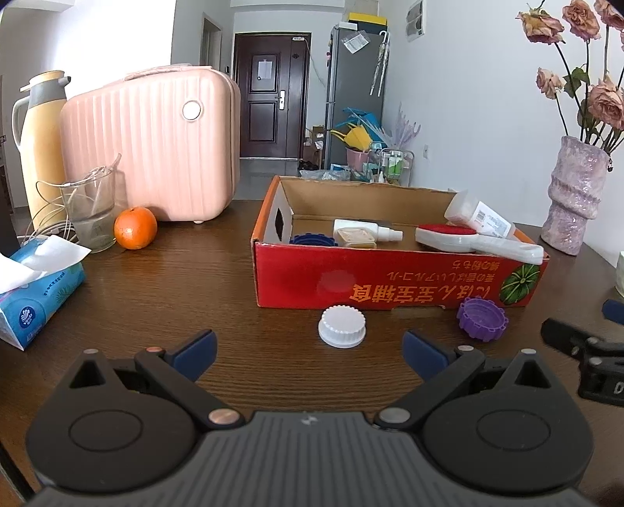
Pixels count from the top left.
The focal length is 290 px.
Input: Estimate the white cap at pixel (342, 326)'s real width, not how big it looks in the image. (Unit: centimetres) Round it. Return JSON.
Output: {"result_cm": 4}
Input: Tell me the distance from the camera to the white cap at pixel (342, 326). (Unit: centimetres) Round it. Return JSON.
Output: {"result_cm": 24}
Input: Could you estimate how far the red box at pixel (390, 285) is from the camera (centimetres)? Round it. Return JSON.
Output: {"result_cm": 26}
